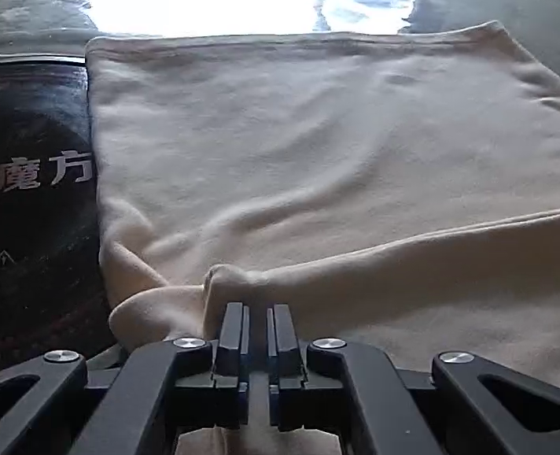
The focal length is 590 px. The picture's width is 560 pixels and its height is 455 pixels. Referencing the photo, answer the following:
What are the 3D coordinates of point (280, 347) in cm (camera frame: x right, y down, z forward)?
(0.0, 2.6, 12.7)

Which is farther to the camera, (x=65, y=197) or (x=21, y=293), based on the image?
(x=65, y=197)

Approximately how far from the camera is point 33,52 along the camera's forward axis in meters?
0.336

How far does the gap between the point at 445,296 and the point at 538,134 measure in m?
0.159

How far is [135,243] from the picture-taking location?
0.218m

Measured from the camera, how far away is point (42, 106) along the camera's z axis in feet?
0.964

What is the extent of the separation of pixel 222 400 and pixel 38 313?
117 millimetres

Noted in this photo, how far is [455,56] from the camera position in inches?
14.64

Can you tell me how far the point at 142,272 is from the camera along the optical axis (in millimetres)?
202

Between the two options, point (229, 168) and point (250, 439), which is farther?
point (229, 168)

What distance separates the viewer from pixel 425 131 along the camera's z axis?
0.297m

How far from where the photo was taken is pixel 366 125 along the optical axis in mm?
295

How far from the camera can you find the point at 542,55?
1.327 ft

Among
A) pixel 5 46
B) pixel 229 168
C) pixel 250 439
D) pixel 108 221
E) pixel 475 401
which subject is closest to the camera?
pixel 475 401

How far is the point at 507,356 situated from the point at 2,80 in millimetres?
299

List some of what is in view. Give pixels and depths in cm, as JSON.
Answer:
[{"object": "cream garment", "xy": [371, 173], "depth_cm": 26.5}]

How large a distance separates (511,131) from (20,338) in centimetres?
26.5

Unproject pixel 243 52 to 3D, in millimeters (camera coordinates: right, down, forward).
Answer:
(-22, -106, 343)
